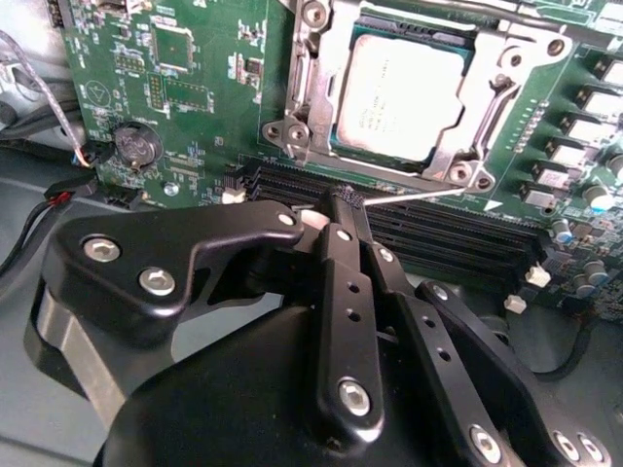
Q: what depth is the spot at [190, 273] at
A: 7.8 centimetres
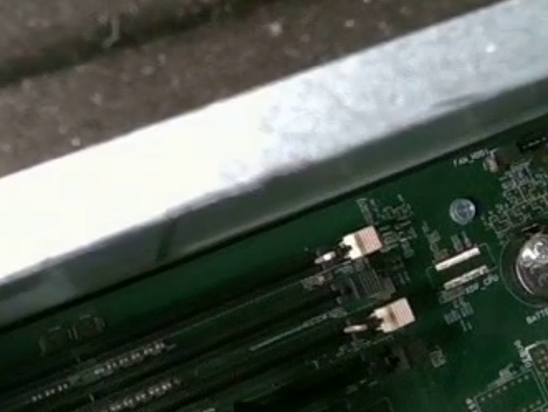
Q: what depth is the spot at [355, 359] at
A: 18.5 centimetres
